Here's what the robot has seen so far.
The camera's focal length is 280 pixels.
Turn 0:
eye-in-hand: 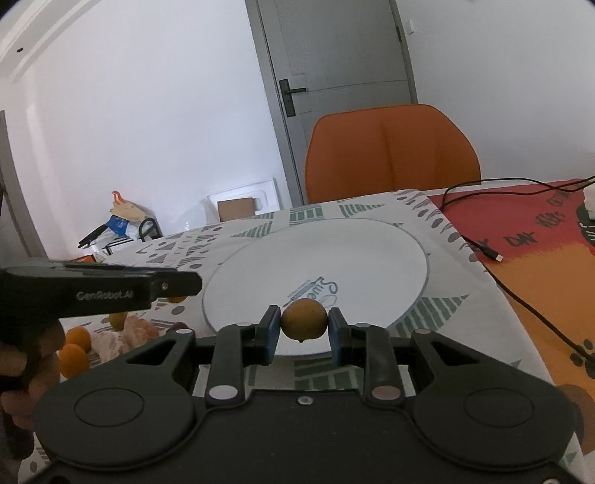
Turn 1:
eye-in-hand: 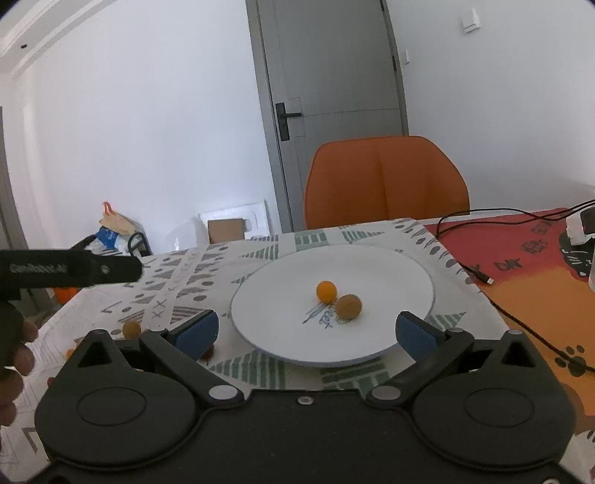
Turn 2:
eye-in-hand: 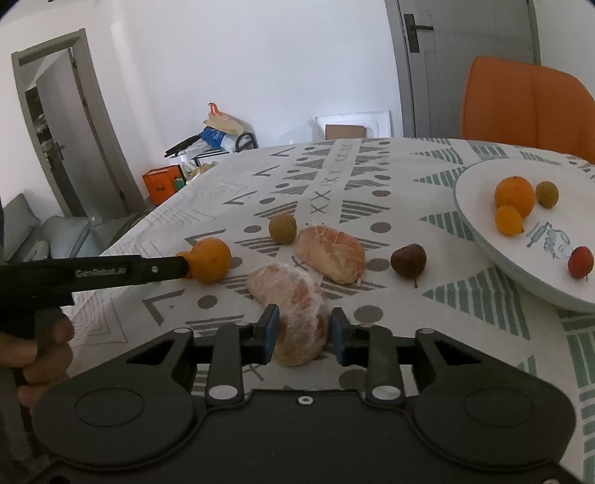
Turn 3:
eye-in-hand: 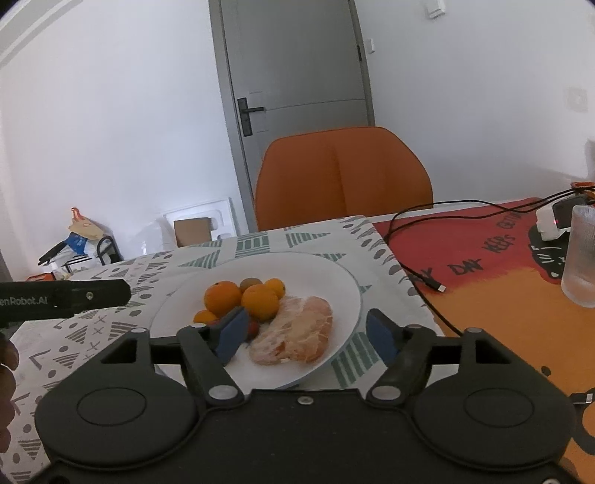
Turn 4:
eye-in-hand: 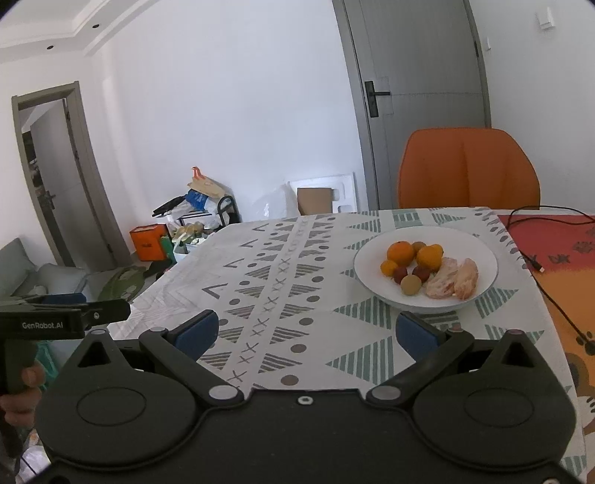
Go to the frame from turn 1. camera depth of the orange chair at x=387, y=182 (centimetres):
76.4
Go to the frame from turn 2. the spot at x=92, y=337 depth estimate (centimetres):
19.0
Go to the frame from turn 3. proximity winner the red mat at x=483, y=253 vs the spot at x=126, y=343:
spot at x=126, y=343
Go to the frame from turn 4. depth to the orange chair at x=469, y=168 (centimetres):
73.8
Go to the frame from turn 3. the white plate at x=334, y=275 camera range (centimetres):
28.1
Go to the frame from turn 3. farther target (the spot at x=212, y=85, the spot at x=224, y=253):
spot at x=212, y=85
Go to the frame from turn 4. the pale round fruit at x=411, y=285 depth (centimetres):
33.9
